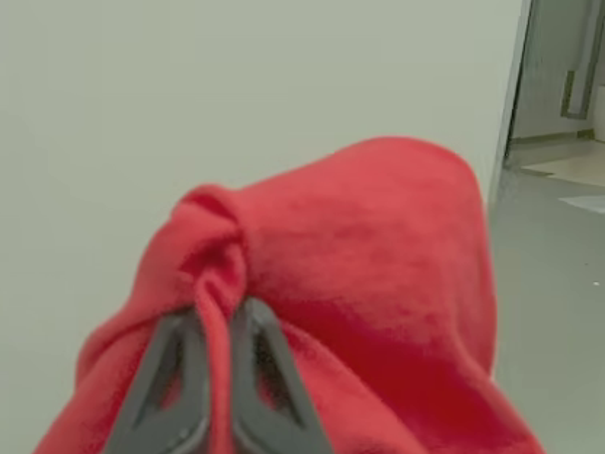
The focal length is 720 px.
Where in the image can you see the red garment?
(399, 365)

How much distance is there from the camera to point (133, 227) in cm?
61.6

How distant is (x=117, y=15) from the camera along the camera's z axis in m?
0.565

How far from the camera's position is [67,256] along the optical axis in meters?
0.575

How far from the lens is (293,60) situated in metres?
0.714

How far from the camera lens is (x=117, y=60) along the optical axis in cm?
57.2

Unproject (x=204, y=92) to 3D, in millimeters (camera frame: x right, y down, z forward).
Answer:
(-88, -121, 644)

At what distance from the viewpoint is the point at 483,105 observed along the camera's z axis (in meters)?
0.972

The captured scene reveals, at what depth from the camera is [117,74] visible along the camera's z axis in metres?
0.575

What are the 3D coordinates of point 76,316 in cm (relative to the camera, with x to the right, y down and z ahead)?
(-19.5, 7.7, 59.3)

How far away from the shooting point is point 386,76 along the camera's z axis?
0.820 meters
